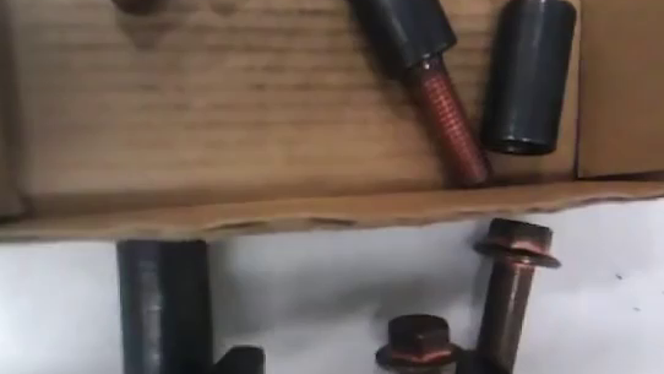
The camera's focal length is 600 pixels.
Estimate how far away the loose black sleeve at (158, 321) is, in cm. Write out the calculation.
Actual span ≈ 1.7 cm
Edges: (121, 323), (210, 319)
Span in pixels = √((210 − 121)² + (323 − 319)²) = 89 px
Depth = focal length × actual span / span in pixels = 600 × 1.7 / 89 = 11.5 cm
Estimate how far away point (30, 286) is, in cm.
12.6
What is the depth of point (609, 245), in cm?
16.5
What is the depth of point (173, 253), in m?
0.120
